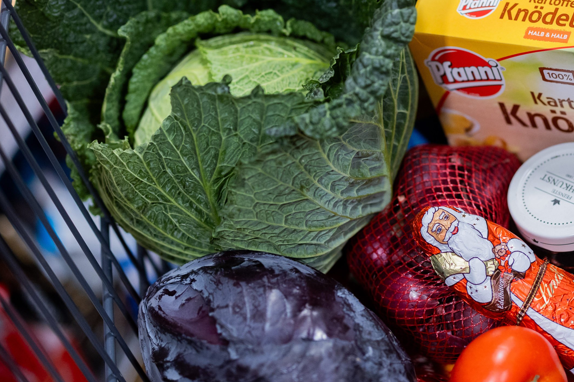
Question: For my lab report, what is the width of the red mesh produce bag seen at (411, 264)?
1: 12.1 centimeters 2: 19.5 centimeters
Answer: 1

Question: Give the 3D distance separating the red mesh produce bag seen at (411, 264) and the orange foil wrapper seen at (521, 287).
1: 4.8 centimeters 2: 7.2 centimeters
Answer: 2

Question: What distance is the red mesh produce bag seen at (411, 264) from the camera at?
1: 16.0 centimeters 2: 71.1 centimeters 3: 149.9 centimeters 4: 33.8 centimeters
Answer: 2

